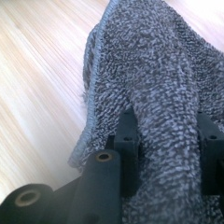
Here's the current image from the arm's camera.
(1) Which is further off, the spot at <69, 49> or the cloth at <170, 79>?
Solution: the spot at <69, 49>
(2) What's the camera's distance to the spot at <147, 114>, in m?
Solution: approx. 0.084 metres
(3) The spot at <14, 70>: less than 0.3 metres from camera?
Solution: yes
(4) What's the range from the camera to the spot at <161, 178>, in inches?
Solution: approx. 2.7 inches
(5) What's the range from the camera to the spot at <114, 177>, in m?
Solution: approx. 0.059 metres
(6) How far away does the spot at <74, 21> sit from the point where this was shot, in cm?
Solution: approx. 18.4 centimetres
